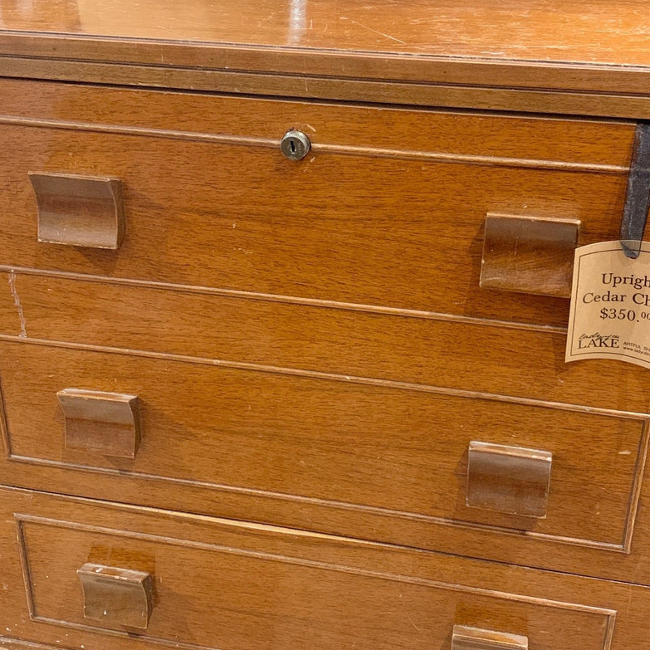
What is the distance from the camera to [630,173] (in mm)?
780

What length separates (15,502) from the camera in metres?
1.08

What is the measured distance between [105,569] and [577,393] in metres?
0.57

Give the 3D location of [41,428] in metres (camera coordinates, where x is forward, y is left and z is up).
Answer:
(1.03, 0.31, -0.11)

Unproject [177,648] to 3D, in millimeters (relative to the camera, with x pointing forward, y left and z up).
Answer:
(1116, 174, -382)

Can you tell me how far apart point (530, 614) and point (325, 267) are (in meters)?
0.42

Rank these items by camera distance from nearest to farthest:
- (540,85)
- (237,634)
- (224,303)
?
(540,85) < (224,303) < (237,634)

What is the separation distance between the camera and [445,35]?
85 cm

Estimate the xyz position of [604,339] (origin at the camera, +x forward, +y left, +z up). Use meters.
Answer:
(0.83, -0.24, -0.01)

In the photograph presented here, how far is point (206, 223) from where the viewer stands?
894 millimetres

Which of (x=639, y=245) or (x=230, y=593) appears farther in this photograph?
(x=230, y=593)

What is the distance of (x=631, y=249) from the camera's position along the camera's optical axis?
0.79m

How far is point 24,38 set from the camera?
0.85 metres

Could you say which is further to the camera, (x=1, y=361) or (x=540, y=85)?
(x=1, y=361)

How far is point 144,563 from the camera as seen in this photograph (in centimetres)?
108

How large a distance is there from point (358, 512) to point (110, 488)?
0.28 m

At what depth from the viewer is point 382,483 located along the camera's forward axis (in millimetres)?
960

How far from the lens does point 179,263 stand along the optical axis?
916mm

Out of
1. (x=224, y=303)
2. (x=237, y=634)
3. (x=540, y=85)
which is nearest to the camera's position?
(x=540, y=85)

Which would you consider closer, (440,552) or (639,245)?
(639,245)

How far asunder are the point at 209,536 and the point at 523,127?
550 mm

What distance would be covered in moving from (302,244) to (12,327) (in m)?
0.33

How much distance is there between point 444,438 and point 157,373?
11.7 inches
